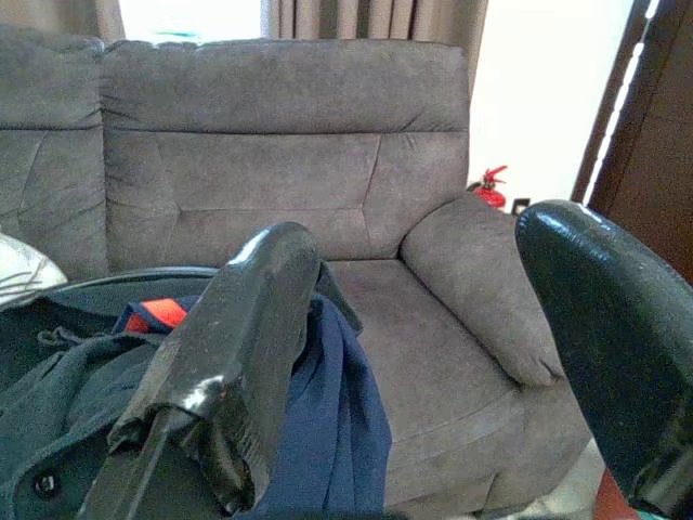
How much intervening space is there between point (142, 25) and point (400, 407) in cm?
121.8

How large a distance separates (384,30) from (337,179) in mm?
519

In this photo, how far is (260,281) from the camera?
0.233 ft

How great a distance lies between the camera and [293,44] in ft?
3.413

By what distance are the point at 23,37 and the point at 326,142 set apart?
26.49 inches

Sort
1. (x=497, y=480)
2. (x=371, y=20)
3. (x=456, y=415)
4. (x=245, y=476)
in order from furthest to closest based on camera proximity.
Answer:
(x=371, y=20) → (x=497, y=480) → (x=456, y=415) → (x=245, y=476)

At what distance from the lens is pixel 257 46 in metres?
1.023

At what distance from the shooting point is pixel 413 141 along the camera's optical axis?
1.111 m

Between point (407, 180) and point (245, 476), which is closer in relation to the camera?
point (245, 476)

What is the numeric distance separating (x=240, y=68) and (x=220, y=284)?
103.8 cm

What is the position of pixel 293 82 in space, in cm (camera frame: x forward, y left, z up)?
(101.5, 12.4, 39.8)

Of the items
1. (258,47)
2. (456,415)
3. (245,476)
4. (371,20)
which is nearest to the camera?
(245,476)

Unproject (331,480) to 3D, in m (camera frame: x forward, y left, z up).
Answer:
(0.193, 0.007, -0.099)

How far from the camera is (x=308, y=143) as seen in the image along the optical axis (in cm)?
103.7

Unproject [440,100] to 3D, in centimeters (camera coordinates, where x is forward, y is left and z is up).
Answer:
(112.1, -23.6, 39.5)

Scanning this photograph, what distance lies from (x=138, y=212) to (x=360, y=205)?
499 millimetres

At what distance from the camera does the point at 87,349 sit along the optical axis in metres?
0.250

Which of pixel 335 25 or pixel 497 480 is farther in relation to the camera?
pixel 335 25

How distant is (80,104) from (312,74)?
504 millimetres

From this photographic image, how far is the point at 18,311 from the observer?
33.3 cm

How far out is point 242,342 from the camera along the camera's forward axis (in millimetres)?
62

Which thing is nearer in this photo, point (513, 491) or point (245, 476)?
point (245, 476)

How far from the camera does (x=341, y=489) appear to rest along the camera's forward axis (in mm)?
190
